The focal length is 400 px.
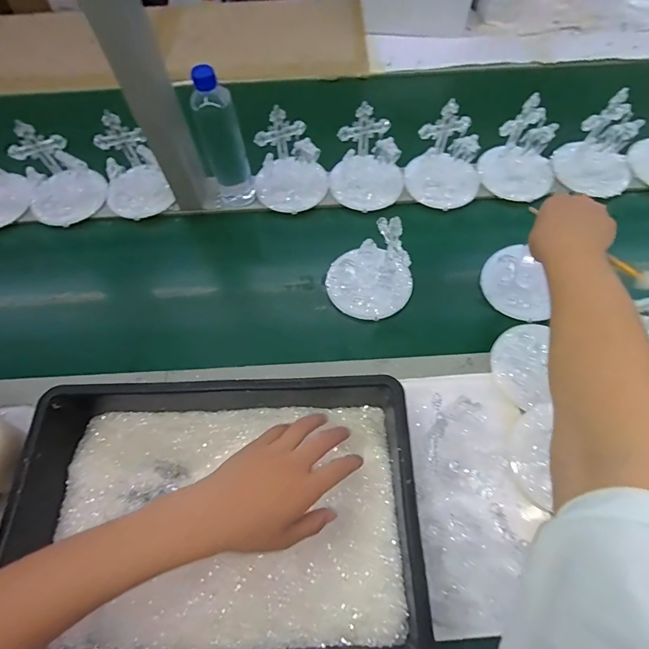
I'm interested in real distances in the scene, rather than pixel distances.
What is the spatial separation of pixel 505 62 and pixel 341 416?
924 mm

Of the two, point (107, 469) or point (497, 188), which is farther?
point (497, 188)

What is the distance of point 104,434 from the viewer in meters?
0.488

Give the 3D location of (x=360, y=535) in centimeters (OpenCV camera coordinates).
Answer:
(3.9, 23.0, 42.4)

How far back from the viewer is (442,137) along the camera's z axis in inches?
26.50

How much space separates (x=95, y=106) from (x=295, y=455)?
2.021 feet

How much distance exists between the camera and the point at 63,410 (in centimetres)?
45.9

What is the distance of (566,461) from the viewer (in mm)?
259

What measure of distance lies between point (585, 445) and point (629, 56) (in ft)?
3.581

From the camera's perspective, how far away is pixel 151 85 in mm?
545

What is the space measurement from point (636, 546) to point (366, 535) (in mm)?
283

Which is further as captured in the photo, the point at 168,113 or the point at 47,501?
the point at 168,113

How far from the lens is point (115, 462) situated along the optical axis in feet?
1.569

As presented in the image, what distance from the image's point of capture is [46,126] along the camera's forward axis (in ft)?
2.102

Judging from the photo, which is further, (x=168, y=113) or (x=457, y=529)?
(x=168, y=113)

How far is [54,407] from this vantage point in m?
0.452

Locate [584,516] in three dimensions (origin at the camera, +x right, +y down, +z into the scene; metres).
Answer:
(0.144, 0.106, 0.213)

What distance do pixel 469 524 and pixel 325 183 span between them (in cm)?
58.0

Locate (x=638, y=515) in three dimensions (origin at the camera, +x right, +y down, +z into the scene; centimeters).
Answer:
(16.1, 9.8, 19.8)

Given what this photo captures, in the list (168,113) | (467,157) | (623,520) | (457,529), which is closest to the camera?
(623,520)

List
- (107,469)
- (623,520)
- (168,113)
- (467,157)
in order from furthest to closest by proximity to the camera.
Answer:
(467,157) → (168,113) → (107,469) → (623,520)

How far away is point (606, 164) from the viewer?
2.302ft

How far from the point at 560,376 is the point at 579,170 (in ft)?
1.885
